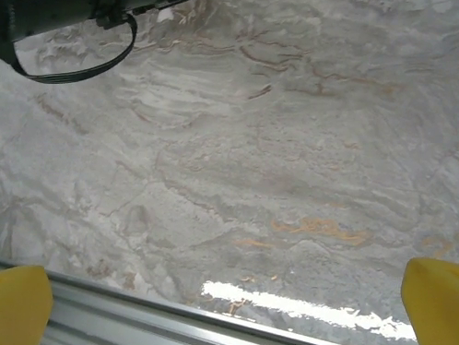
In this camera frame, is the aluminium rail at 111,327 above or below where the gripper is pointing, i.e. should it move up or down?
down
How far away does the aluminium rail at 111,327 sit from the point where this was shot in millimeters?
377 millimeters
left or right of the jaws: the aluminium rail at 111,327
left
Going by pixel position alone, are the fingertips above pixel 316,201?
no
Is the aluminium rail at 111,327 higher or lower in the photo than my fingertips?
lower
